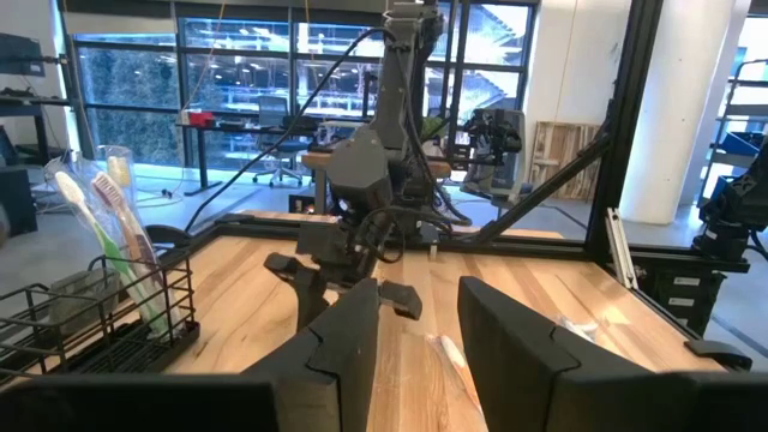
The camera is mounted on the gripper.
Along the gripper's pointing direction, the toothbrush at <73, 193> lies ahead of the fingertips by 8.9 inches.
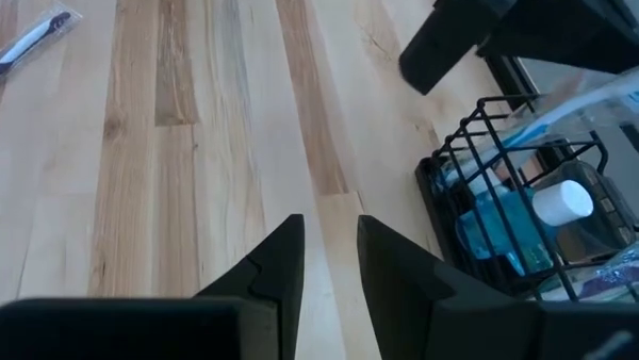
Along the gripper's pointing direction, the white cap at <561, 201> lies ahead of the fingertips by 3.4 inches.
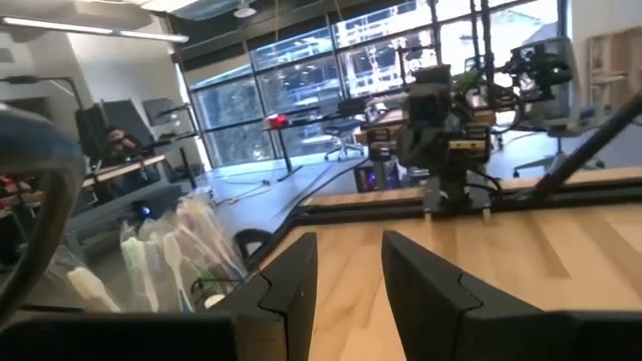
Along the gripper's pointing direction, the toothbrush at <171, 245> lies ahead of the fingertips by 6.7 inches.
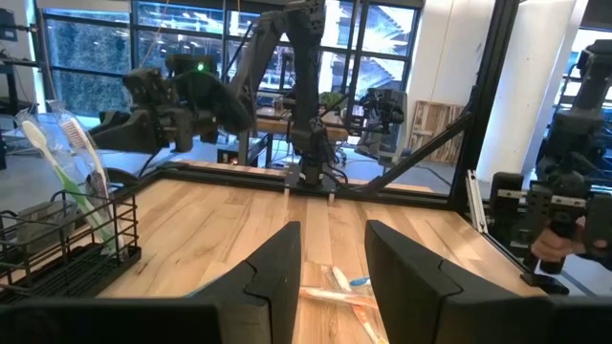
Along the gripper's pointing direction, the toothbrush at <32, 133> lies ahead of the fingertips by 8.9 inches.
